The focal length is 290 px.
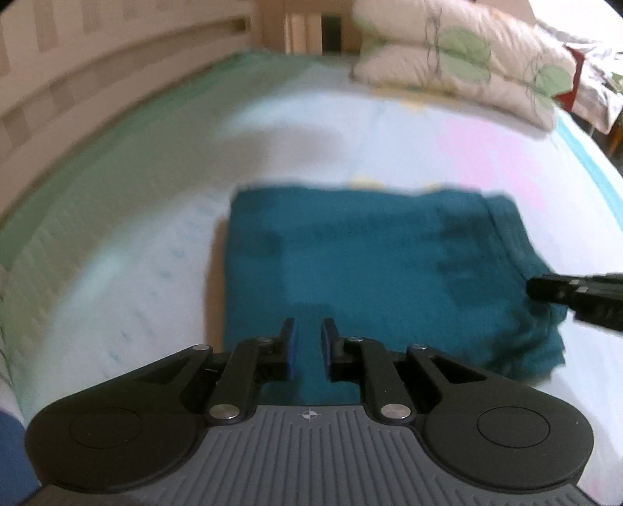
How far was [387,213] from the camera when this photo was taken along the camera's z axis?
258 mm

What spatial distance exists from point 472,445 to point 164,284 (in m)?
0.283

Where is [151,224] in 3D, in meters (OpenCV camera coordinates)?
(-0.190, -0.042, 0.326)

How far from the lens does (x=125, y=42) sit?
41.5 centimetres

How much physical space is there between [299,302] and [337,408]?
149mm

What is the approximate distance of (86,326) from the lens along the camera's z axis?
0.774 feet

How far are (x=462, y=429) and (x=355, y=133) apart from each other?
462 mm

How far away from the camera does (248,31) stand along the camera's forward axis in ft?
2.754

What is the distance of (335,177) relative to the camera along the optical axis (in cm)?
35.9

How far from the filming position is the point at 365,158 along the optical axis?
1.272ft

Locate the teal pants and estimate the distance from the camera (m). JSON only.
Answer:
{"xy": [374, 265], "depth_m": 0.235}

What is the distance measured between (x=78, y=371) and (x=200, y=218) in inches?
8.65

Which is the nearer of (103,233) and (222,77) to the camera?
(103,233)

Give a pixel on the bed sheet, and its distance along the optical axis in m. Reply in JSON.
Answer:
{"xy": [448, 144], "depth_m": 0.418}

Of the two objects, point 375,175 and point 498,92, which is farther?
point 498,92

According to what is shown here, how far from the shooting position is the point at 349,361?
0.094m

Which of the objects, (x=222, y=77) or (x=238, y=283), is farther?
(x=222, y=77)

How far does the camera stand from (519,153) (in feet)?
1.346

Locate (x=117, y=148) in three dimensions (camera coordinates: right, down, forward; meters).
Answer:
(-0.388, -0.225, 0.485)
